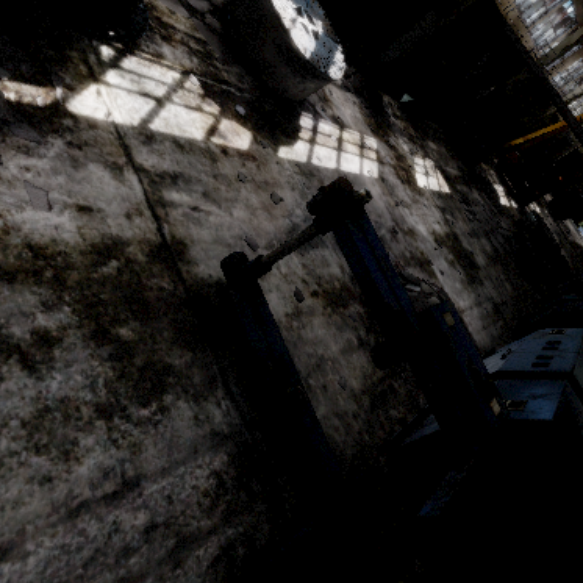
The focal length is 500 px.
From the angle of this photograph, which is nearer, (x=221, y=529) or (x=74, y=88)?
(x=221, y=529)

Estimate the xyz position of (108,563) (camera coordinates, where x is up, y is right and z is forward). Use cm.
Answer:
(-152, -101, 322)

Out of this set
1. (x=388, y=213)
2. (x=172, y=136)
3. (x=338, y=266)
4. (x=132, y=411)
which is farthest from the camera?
(x=388, y=213)

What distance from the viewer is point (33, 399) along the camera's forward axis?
3.33 metres

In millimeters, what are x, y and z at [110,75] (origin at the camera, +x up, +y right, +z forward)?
(2292, -1887, 5284)

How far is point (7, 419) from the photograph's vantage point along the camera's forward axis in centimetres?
318

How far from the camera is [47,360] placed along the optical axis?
11.5ft

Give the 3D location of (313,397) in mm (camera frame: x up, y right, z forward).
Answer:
(-1035, 250, 5196)

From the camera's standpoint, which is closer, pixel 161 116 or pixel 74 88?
pixel 74 88

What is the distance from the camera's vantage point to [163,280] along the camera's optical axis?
4.50 meters

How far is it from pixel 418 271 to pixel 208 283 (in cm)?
515

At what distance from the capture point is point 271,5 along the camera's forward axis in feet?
23.5

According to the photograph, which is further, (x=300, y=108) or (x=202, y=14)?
(x=300, y=108)

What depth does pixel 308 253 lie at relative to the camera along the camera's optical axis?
6.47m

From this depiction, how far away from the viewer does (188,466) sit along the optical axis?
12.7ft

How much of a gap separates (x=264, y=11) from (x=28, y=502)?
6905mm

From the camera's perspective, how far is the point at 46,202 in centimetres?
402

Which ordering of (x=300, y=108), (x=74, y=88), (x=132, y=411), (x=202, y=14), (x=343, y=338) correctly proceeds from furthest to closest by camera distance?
(x=300, y=108) > (x=202, y=14) > (x=343, y=338) > (x=74, y=88) > (x=132, y=411)

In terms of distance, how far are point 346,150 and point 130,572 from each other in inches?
304

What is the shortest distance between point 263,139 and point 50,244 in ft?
12.9

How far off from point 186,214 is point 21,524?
293 cm

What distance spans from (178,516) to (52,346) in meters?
1.40

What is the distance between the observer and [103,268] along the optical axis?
4.12 metres
